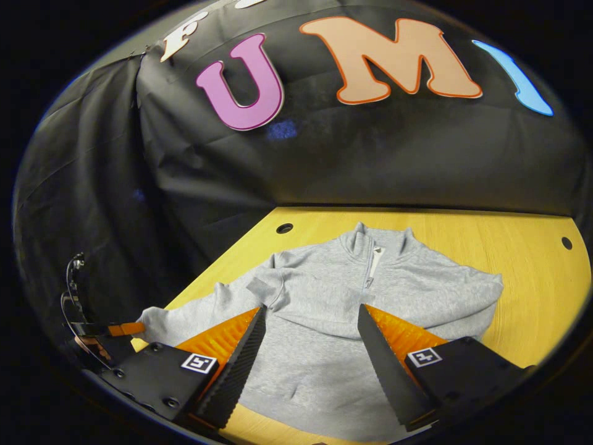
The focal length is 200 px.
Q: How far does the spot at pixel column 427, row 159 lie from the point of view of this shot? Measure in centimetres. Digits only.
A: 37.5
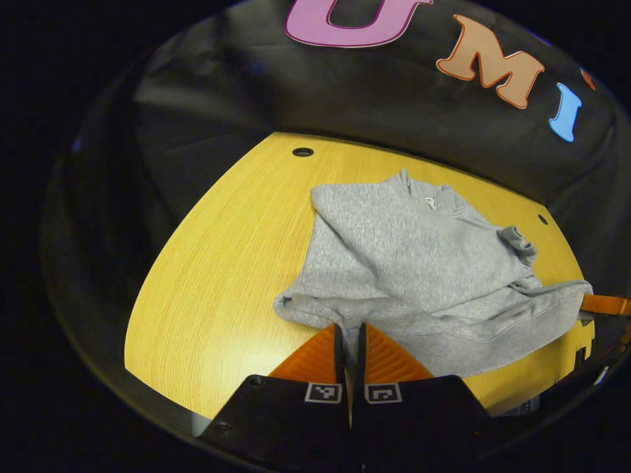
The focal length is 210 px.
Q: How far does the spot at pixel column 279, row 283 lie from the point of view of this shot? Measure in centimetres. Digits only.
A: 26.6
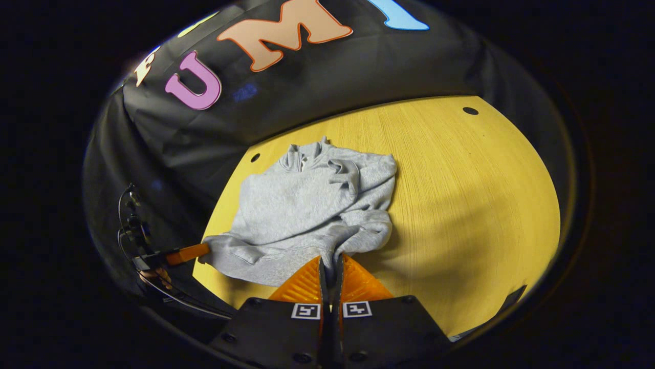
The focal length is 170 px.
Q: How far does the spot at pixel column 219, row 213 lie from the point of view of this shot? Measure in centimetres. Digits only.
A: 50.5
